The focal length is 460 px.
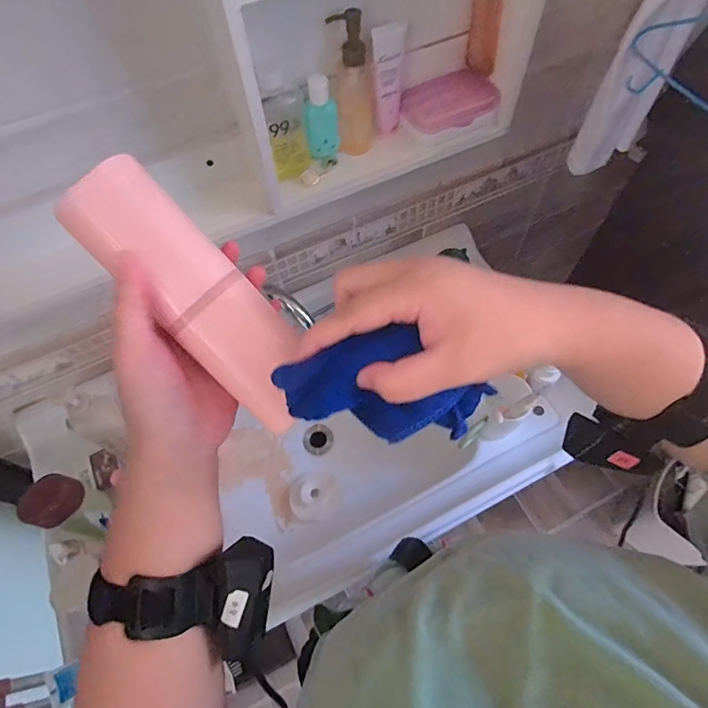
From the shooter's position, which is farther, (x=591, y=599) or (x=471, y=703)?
(x=591, y=599)

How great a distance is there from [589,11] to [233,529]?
38.88 inches

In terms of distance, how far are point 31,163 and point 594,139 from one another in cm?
69.7

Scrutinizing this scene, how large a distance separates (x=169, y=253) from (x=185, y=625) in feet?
0.772

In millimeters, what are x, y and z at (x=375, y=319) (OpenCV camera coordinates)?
(13, -20, 267)

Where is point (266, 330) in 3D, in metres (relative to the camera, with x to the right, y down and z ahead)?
(-0.060, -0.016, 0.320)

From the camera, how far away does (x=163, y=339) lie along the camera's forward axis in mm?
310

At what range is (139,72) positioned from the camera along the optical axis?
505 millimetres

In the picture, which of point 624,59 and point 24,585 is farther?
point 24,585

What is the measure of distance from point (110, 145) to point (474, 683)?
60.0 centimetres

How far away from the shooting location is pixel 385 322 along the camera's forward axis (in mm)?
266

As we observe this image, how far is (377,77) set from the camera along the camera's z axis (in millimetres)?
555

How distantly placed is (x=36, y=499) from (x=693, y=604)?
26.12 inches

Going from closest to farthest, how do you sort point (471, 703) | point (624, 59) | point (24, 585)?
point (471, 703), point (624, 59), point (24, 585)

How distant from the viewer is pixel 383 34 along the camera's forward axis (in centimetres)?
52.2

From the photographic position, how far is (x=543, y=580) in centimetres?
28.8

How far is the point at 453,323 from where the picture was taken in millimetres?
256

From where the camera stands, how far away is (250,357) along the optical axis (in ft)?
1.046

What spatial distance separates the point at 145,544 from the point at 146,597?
0.031 m

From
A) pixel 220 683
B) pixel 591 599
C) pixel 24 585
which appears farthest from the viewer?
pixel 24 585

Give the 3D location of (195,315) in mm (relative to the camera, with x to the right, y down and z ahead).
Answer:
(-107, -26, 314)

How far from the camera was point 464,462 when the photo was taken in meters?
0.804

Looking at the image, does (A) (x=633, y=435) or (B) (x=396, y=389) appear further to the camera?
(A) (x=633, y=435)
